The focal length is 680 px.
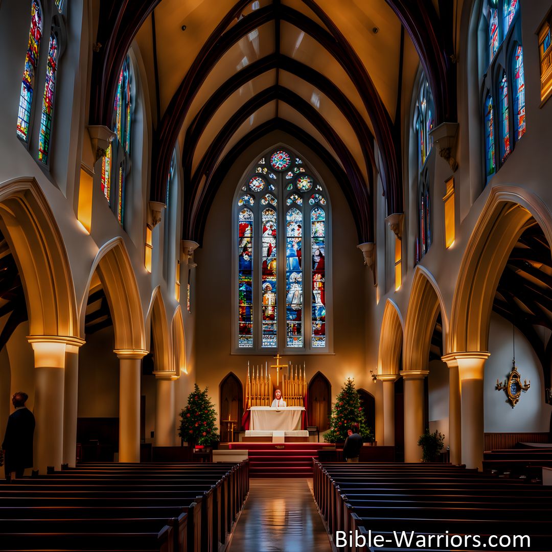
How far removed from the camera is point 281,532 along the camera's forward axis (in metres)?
8.56

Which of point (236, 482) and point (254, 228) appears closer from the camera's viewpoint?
point (236, 482)

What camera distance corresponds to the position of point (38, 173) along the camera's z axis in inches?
343

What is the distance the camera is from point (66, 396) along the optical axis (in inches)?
410

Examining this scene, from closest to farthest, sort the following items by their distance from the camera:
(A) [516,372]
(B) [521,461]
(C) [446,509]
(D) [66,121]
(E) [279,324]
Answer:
(C) [446,509]
(D) [66,121]
(B) [521,461]
(A) [516,372]
(E) [279,324]

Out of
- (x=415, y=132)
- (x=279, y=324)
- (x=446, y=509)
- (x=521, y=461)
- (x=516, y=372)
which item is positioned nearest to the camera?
(x=446, y=509)

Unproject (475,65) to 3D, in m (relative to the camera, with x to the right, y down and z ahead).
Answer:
(3.35, -3.55, 11.48)

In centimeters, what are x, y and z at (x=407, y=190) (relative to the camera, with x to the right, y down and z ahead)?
(316, -206, 1639)

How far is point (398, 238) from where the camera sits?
17.3 meters

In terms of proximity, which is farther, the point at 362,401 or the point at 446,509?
the point at 362,401

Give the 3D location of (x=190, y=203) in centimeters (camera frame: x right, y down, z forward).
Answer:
(-259, -221, 2066)

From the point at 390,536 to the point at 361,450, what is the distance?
1350 centimetres

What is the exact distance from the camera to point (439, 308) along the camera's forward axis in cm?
1558

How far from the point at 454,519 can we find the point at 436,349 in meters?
18.0

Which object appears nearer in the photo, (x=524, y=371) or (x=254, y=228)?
(x=524, y=371)

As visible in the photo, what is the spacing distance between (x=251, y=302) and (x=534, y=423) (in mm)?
10044

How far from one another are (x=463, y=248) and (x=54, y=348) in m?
6.72

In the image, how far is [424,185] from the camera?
49.2 feet

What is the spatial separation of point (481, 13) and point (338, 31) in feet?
18.1

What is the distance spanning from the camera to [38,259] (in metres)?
9.52

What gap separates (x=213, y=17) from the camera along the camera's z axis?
15.9 m

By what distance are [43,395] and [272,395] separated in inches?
537

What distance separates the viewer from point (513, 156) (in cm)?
905
